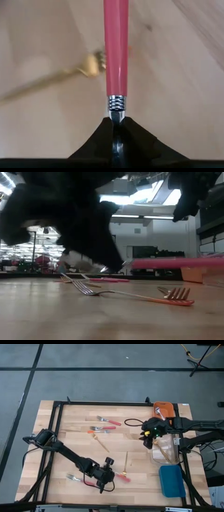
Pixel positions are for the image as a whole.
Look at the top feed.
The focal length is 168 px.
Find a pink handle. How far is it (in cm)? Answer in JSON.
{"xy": [116, 46], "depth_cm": 10.6}
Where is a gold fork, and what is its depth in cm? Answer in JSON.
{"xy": [45, 80], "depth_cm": 18.5}
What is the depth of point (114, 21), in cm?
10.7
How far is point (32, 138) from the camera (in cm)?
17.4
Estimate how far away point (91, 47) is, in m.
0.17
